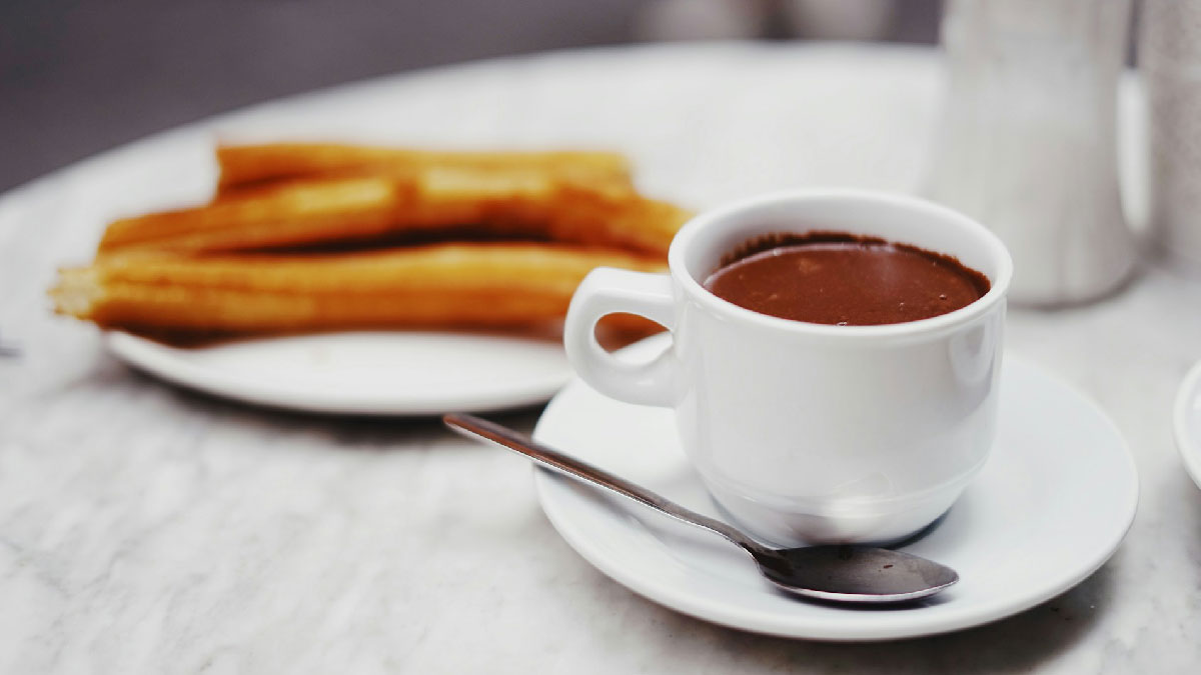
| the point at (68, 430) or the white ceramic cup near (812, 381) farther away | The point at (68, 430) |
| which farther the stack of churros near (372, 245) vs the white saucer near (981, 535) | The stack of churros |
| the metal spoon near (774, 562) range from camera | 0.413 m |
| estimated depth of the point at (1174, 96) | 0.558 m |
| the metal spoon near (774, 562) to the white ceramic cup near (812, 381) dist | 0.047 m |
| farther item, the point at (1097, 528) vs the point at (1043, 37) | The point at (1043, 37) |
